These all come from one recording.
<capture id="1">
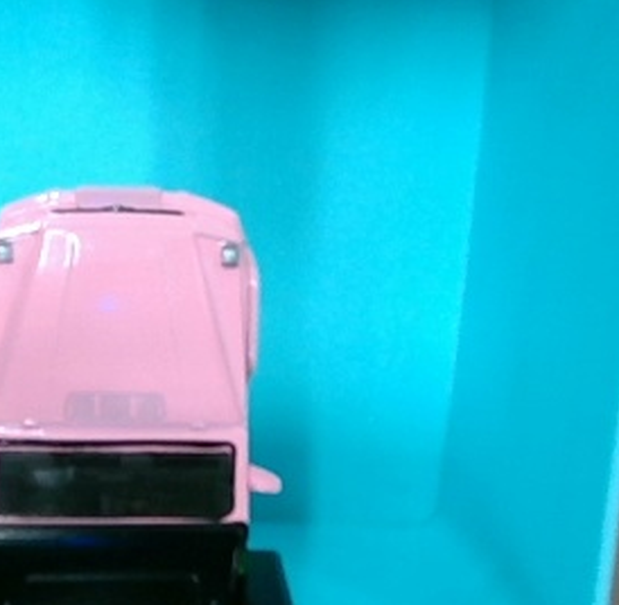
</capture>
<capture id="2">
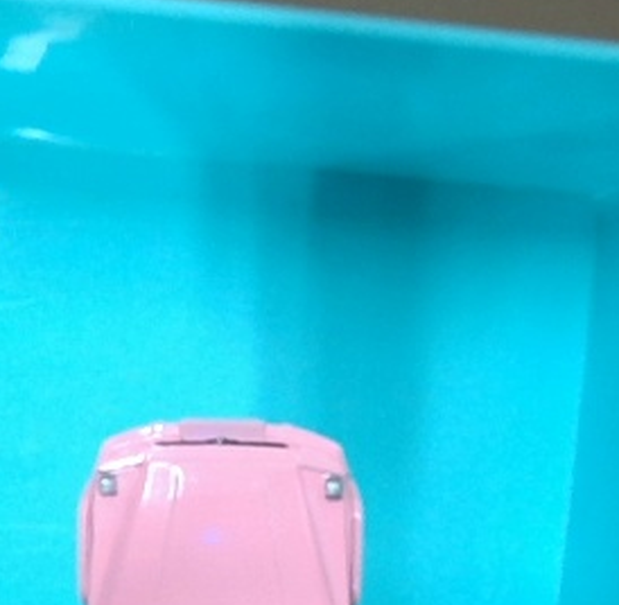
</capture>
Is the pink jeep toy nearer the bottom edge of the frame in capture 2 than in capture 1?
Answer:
yes
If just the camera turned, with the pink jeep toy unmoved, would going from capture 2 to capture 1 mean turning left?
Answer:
no
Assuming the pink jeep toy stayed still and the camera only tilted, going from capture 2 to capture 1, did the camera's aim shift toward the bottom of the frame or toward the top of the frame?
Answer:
toward the bottom of the frame
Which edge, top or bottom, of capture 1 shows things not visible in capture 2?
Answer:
bottom
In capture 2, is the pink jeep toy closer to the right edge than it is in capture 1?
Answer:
yes
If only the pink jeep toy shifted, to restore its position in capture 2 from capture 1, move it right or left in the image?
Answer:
right
